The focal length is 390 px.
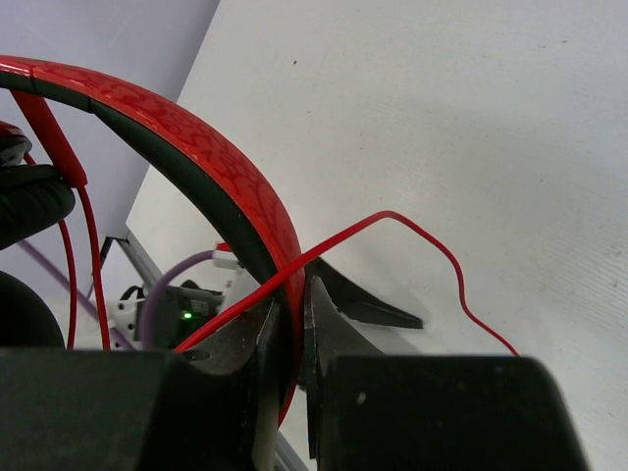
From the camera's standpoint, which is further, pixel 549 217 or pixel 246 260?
pixel 549 217

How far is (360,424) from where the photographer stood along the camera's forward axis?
0.112ft

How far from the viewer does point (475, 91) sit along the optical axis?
0.37 m

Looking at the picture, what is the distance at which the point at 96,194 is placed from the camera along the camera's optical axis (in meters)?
0.79

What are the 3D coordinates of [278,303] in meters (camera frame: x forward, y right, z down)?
(0.118, -0.011, 0.019)

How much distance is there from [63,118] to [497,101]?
28.45 inches

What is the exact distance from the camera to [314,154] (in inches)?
19.63

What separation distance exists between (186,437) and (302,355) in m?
0.08

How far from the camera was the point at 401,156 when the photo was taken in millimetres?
413

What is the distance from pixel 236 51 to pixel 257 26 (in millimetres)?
56

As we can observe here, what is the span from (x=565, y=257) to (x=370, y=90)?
0.28 meters

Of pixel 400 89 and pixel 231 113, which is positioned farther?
pixel 231 113

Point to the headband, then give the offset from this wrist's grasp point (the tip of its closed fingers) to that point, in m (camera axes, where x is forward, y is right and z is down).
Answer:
[196, 156], offset (-0.049, -0.024, -0.039)

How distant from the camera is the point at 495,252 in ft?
1.09

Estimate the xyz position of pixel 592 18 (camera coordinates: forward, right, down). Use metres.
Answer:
(0.320, 0.233, -0.187)

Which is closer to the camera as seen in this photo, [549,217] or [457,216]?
[549,217]

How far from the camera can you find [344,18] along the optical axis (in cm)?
51.2

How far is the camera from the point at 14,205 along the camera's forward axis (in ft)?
0.40
